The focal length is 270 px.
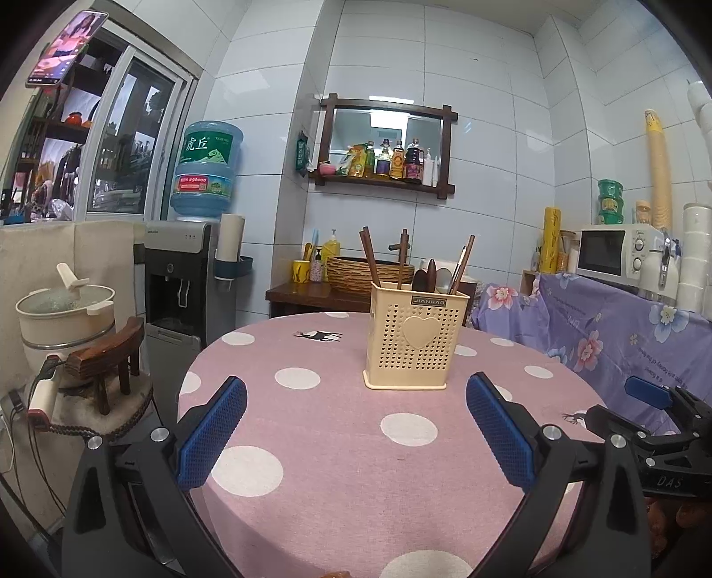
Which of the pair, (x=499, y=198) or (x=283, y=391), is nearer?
(x=283, y=391)

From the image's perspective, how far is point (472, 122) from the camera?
1246 millimetres

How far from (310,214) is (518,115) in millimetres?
1455

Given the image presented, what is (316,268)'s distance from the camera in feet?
4.356

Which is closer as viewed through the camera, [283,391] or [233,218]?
[283,391]

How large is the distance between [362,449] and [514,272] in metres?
1.483

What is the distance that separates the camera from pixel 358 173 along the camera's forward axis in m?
1.285

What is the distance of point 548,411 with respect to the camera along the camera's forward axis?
329mm

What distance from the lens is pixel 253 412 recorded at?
0.300 m

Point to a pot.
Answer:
[67,307]

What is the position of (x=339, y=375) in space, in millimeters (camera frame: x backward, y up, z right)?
(-431, -124, -29)

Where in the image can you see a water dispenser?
[185, 275]

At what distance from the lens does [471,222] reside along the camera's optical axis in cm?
136.5

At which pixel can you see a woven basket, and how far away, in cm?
(356, 271), 103.8 cm

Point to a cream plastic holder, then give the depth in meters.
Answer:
[415, 336], 0.382 meters

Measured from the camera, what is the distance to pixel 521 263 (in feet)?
4.522

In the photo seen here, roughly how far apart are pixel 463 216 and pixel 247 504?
1.508m

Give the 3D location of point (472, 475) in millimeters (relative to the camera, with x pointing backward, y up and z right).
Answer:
(-221, -182, 120)

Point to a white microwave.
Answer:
(616, 255)

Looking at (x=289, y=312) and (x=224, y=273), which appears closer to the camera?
(x=224, y=273)

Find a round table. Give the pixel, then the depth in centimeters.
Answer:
(338, 449), 25.8 centimeters

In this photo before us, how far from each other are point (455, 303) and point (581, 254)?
3.623 feet

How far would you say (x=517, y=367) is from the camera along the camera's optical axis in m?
0.503
